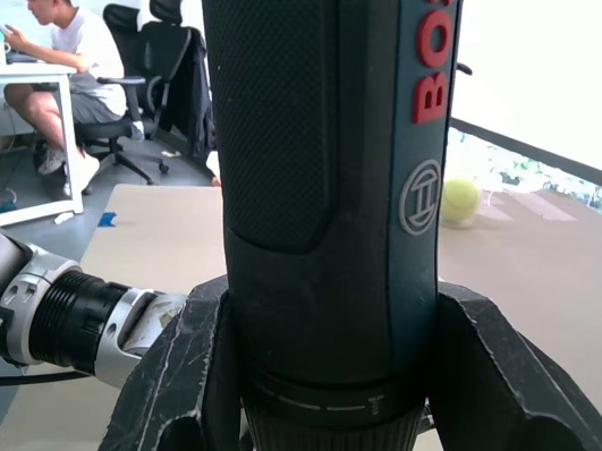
> does the camera sit more than 140 mm from the barrel at (328, 197)
no
> does the camera sit more than 200 mm from the spot at (77, 354)
yes
> does the camera sit more than 30 mm from the spot at (567, 390)
yes
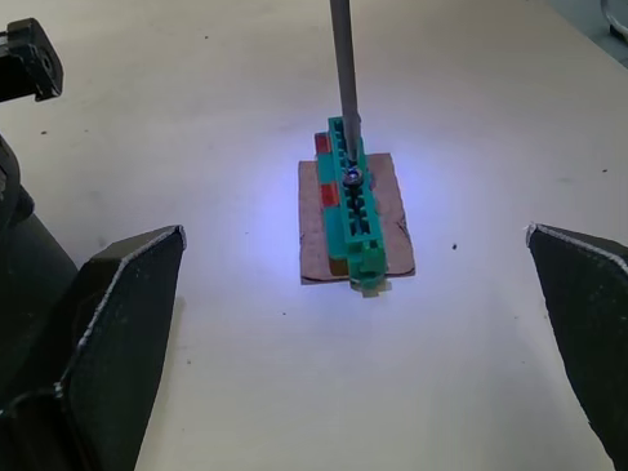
> does the camera sit more than 200 mm from the small green block at (355, 205)
no
> does the camera sit more than 56 mm from the spot at (213, 438)
yes
> does the camera sit more than 52 mm from the spot at (426, 383)
yes
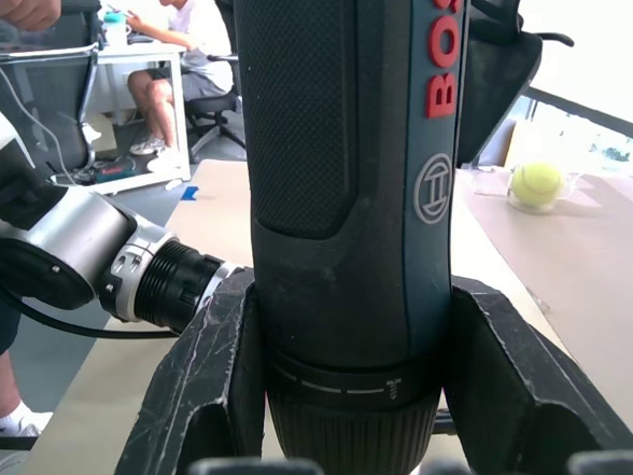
> does the camera sit more than 100 mm from the spot at (110, 243)
yes
> does the camera sit more than 40 mm from the barrel at (352, 196)
yes
> does the camera sit more than 40 mm from the spot at (239, 17)
yes
